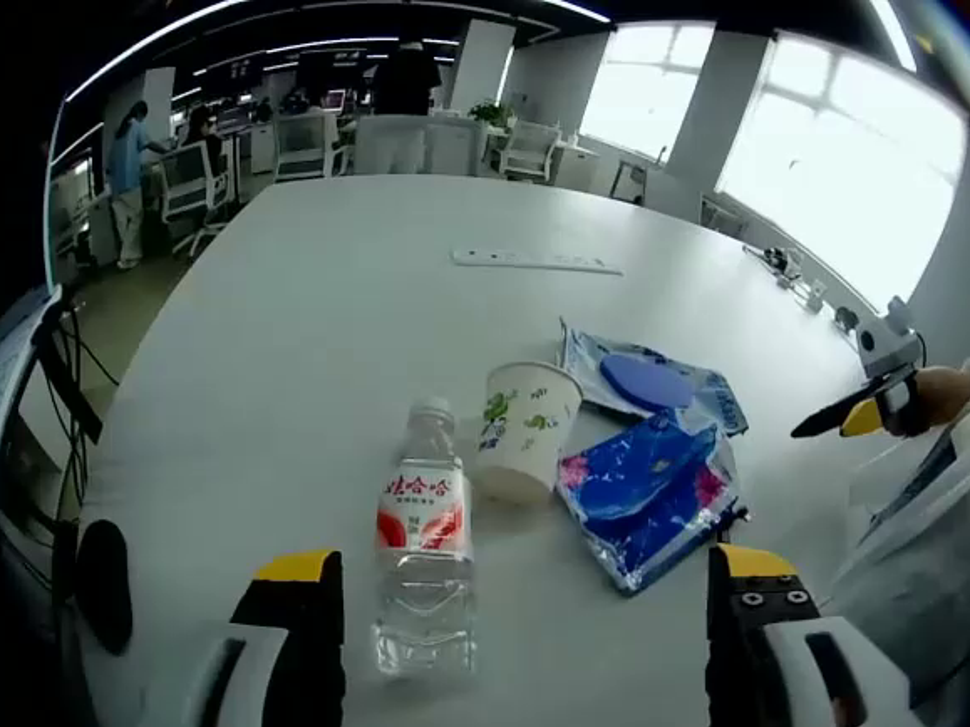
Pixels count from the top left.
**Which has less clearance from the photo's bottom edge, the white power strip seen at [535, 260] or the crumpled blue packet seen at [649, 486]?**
The crumpled blue packet.

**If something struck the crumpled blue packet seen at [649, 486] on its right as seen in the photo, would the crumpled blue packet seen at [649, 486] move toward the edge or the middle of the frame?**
The middle.

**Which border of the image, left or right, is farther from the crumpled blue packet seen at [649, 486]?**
Left.

